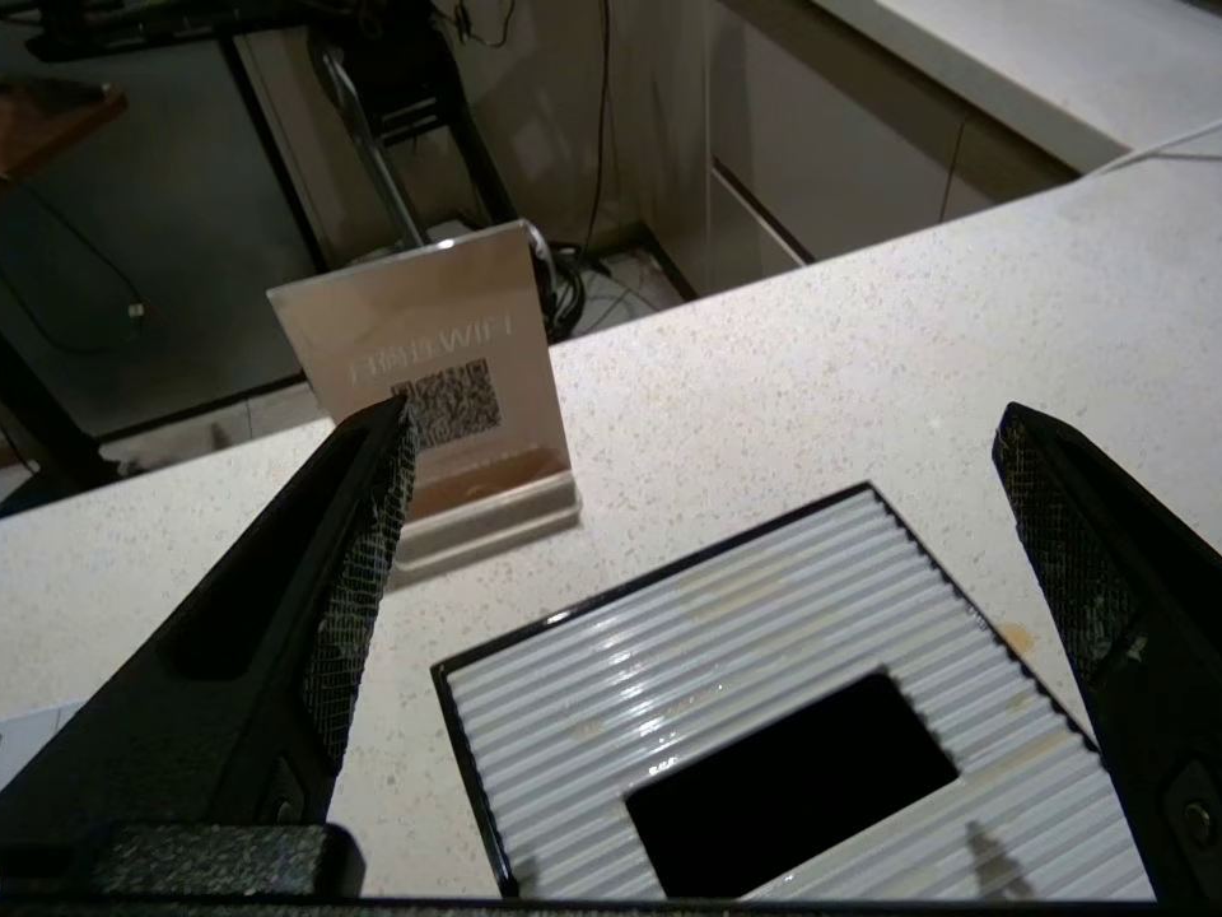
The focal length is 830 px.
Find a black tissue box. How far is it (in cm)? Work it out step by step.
Location: (792, 715)
Edges: (438, 694), (1044, 691)
Span in the image = √((1044 - 438)² + (694 - 691)²) = 606 px
True span ≈ 14.6 cm
Distance = focal length · true span / span in the image = 830 · 14.6 / 606 = 20.0 cm
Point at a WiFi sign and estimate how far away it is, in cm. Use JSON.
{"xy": [435, 383], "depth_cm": 36.9}
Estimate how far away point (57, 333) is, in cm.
149.6
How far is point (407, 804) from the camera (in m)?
0.34
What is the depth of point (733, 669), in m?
0.20
